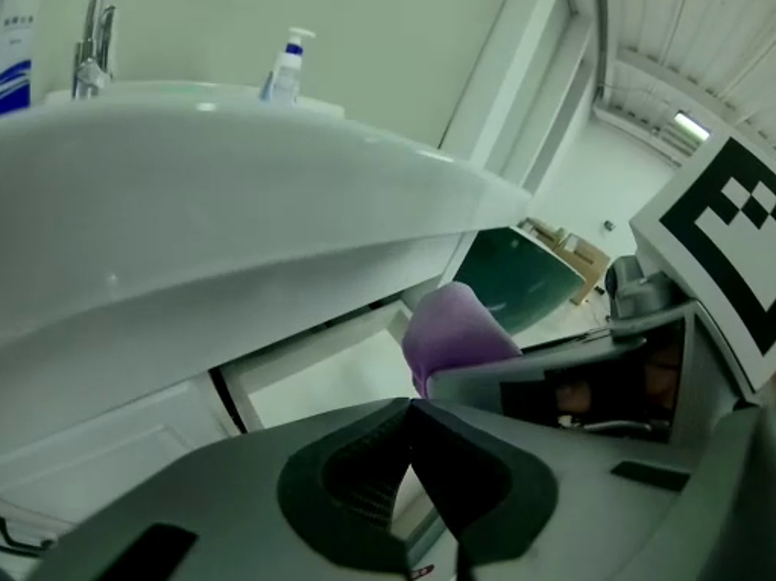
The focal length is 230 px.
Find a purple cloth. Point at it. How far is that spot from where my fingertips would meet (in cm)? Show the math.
Where the fingertips would meet: pixel (421, 392), depth ≈ 11.0 cm
Purple cloth: pixel (453, 331), depth ≈ 14.7 cm
Forward = object depth − fingertip depth = 14.7 − 11.0 = 3.7 cm
Right of the fingertips ≈ 2.3 cm
Down from the fingertips ≈ -2.4 cm
Total distance = √(forward² + right² + down²) = √(3.7² + 2.3² + (-2.4)²) = 5.0 cm
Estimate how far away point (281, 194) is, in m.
0.056
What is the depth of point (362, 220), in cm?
8.6
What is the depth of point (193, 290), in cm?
7.9
